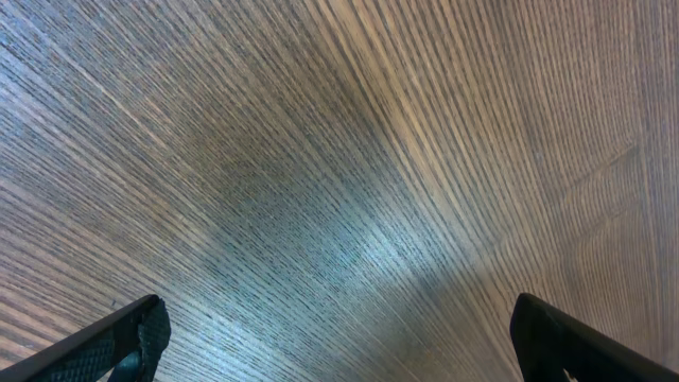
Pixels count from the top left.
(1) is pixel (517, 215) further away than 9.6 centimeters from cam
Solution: yes
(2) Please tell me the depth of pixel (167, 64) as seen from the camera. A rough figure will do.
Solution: around 9 centimeters
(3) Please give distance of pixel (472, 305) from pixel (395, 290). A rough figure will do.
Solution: around 5 centimeters
